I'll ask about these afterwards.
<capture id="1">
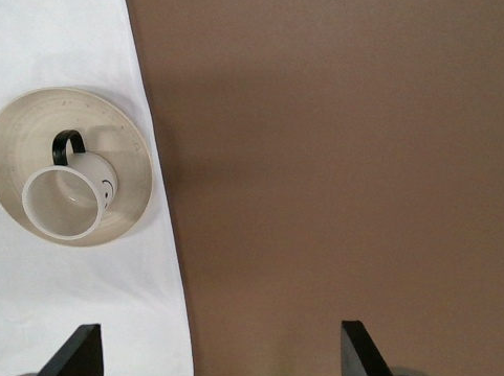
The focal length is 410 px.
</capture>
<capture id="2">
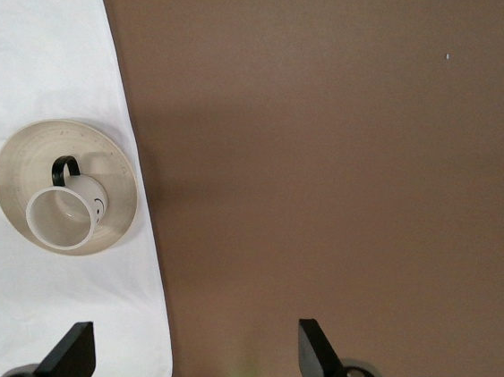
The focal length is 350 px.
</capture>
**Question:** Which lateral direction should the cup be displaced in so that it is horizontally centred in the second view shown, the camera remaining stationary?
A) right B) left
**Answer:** A

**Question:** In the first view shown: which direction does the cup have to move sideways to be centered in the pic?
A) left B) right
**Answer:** B

